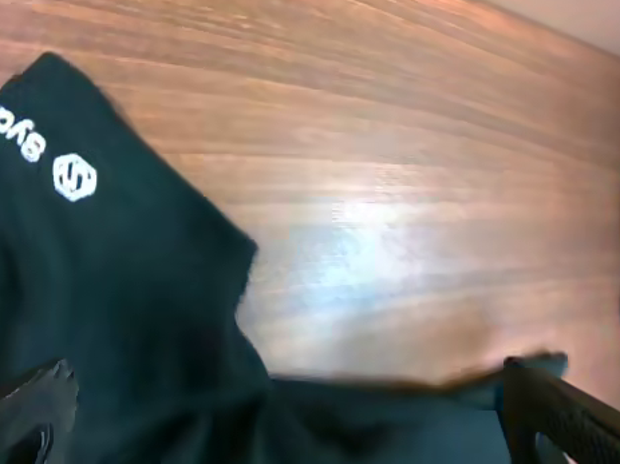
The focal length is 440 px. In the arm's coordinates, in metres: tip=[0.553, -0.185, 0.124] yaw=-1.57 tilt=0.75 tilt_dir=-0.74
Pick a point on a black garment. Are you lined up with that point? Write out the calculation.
Black garment: at (19, 277)
Spot straight below the gripper: (143, 311)
Error right in the image ≈ -0.050 m
Error up in the image ≈ 0.016 m
Image right, in the arm's axes = (cos(yaw), sin(yaw)) = (cos(-1.57), sin(-1.57)) = (0.001, -1.000)
Image up, in the arm's axes = (-sin(yaw), cos(yaw)) = (1.000, 0.001)
Move = error right * image right + error up * image up = -0.050 * (0.001, -1.000) + 0.016 * (1.000, 0.001) = (0.016, 0.050) m
New position = tip + move = (0.553, -0.185) + (0.016, 0.050) = (0.569, -0.135) m
Distance to move = sqrt(0.016^2 + 0.050^2) = 0.052 m
Lined up (within 0.02 m)? 0.052 >= 0.02, so no
